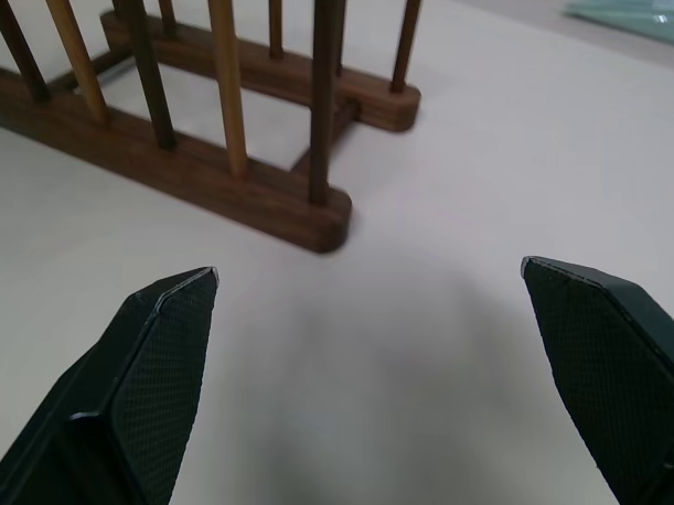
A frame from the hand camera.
Between the spot at (126,167) and the spot at (321,472), how far is it, in inches? Round it. Write numbers in words.
Answer: six inches
Looking at this photo, would you say the spot at (321,472) is nearer to the camera than the spot at (368,341)?
Answer: yes
farther from camera: the spot at (181,305) than the spot at (126,167)?
Answer: no
Distance of the spot at (297,173) from the lens, in inches? Round it. Write numbers in words.
Answer: seven inches
What's the z-distance of the spot at (331,267) from the camera, in inches? Round it. Write numbers in words.
Answer: seven inches
Where along the depth axis is the spot at (400,331), counting from the camera, in inches? Round it. Write numbers in words.
Answer: six inches
